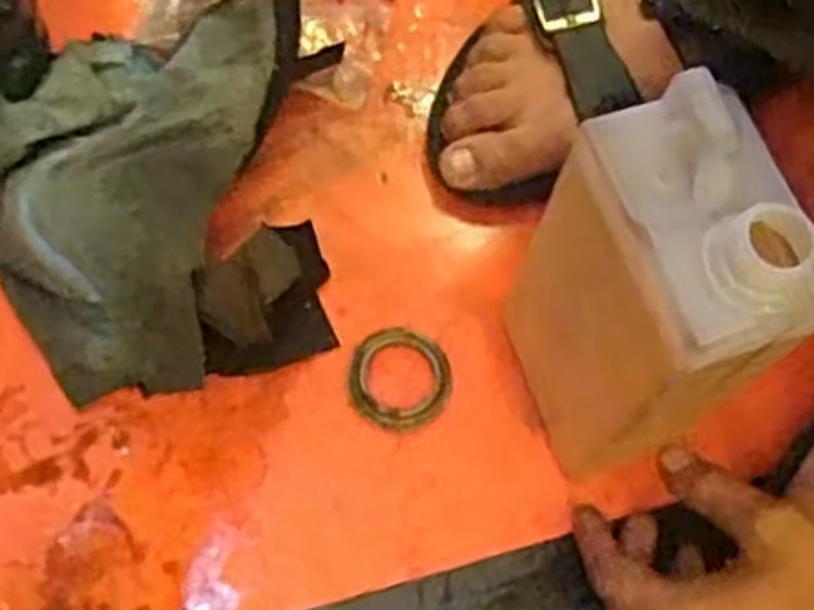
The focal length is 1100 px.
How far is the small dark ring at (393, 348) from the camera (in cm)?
53.0
